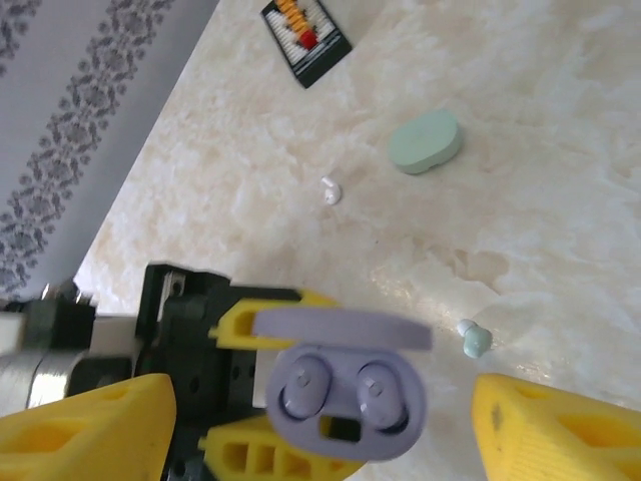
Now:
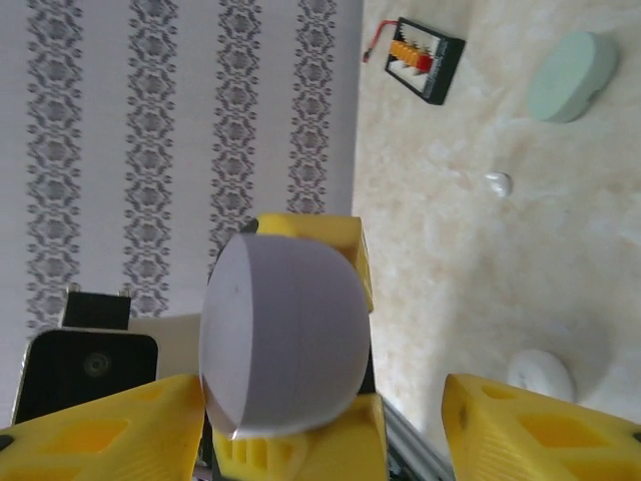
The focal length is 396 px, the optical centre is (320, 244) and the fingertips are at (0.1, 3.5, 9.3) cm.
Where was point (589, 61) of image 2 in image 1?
[447, 142]
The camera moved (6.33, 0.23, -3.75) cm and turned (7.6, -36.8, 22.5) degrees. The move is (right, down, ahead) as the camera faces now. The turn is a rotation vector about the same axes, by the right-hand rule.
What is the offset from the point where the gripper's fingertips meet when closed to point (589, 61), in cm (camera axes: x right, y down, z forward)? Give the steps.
Same point in image 1: (447, 142)
Lens distortion: small
Without the rotation = (447, 142) rotated by (-7.6, 36.8, -22.5) degrees = (763, 32)
Parallax in x = 763 - 589 = 174 px
Pixels from centre = 763 - 320 = 443 px
Depth = (focal length * move right - pixels from centre * move ahead) / parallax = (396 * 6.33 - 443 * (-3.75)) / 174 = (2506.68 - (-1661.25)) / 174 = 4167.93 / 174 = 24.0 cm
Right of the camera ~ 16.5 cm
Down from the camera ~ -11.3 cm
Offset = (right, down, depth) - fingertips = (16.5, -11.3, 24.0) - (0.1, 3.5, 9.3) = (16.4, -14.8, 14.7) cm
Would closing now pinch that exact spot? no
